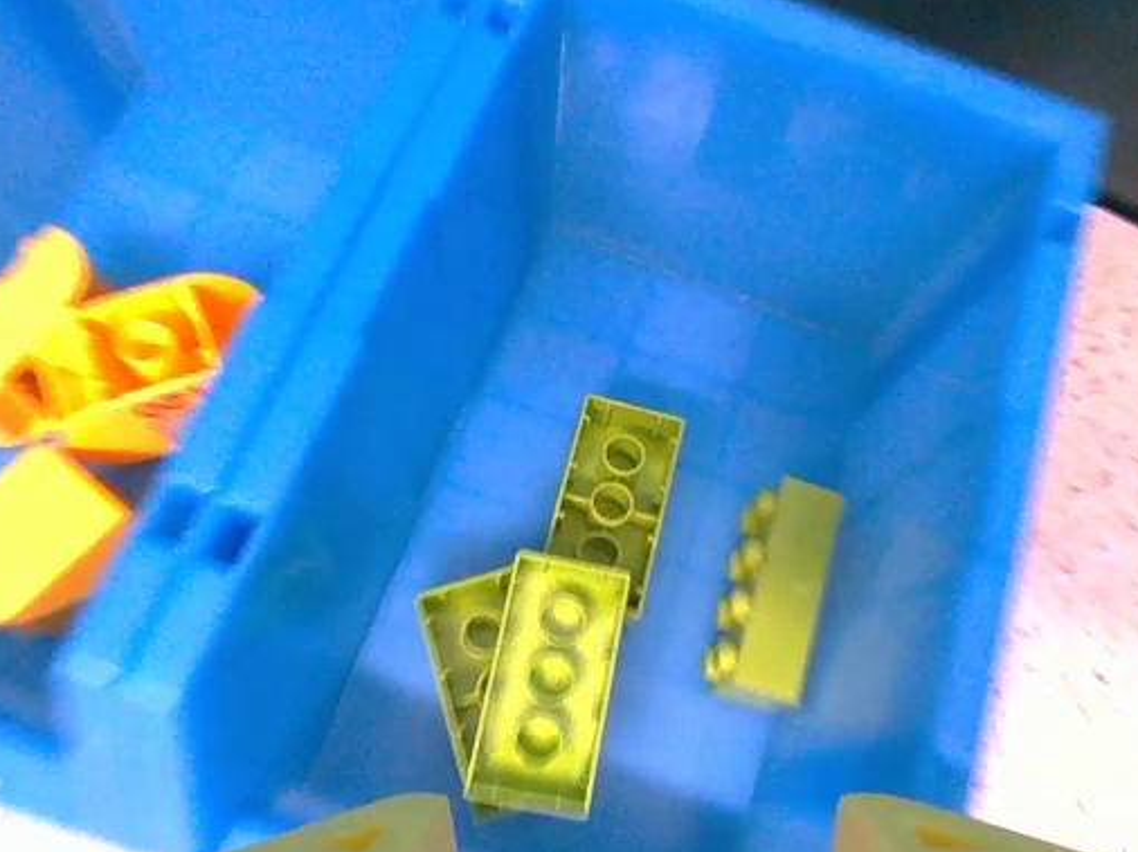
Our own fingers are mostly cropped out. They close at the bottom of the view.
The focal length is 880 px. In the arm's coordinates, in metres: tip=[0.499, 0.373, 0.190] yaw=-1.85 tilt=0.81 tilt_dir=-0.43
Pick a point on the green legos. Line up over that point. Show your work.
Green legos: pixel (556, 677)
Going straight down, the gripper lands at: (554, 830)
Error right in the picture ≈ -0.002 m
Error up in the picture ≈ 0.039 m
Picture right, in the arm's axes = (cos(yaw), sin(yaw)) = (cos(-1.85), sin(-1.85)) = (-0.276, -0.961)
Picture up, in the arm's axes = (-sin(yaw), cos(yaw)) = (0.961, -0.276)
Move = error right * picture right + error up * picture up = -0.002 * (-0.276, -0.961) + 0.039 * (0.961, -0.276) = (0.038, -0.009) m
Goal = tip + move = (0.499, 0.373) + (0.038, -0.009) = (0.537, 0.364) m
Length of the move = sqrt(0.038^2 + (-0.009)^2) = 0.039 m
Lined up to begin with (within 0.02 m)? 0.039 >= 0.02, so no
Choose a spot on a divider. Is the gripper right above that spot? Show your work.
Divider: pixel (313, 491)
Going straight down, the gripper lands at: (554, 830)
Error right in the picture ≈ -0.055 m
Error up in the picture ≈ 0.065 m
Picture right, in the arm's axes = (cos(yaw), sin(yaw)) = (cos(-1.85), sin(-1.85)) = (-0.276, -0.961)
Picture up, in the arm's axes = (-sin(yaw), cos(yaw)) = (0.961, -0.276)
Move = error right * picture right + error up * picture up = -0.055 * (-0.276, -0.961) + 0.065 * (0.961, -0.276) = (0.078, 0.035) m
Goal = tip + move = (0.499, 0.373) + (0.078, 0.035) = (0.577, 0.408) m
Length of the move = sqrt(0.078^2 + 0.035^2) = 0.085 m
Lined up (within 0.02 m)? 0.085 >= 0.02, so no
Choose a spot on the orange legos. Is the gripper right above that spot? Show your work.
Orange legos: pixel (88, 378)
Going straight down, the gripper lands at: (554, 830)
Error right in the picture ≈ -0.131 m
Error up in the picture ≈ 0.116 m
Picture right, in the arm's axes = (cos(yaw), sin(yaw)) = (cos(-1.85), sin(-1.85)) = (-0.276, -0.961)
Picture up, in the arm's axes = (-sin(yaw), cos(yaw)) = (0.961, -0.276)
Move = error right * picture right + error up * picture up = -0.131 * (-0.276, -0.961) + 0.116 * (0.961, -0.276) = (0.148, 0.094) m
Goal = tip + move = (0.499, 0.373) + (0.148, 0.094) = (0.647, 0.467) m
Length of the move = sqrt(0.148^2 + 0.094^2) = 0.175 m
Lined up (within 0.02 m)? 0.175 >= 0.02, so no
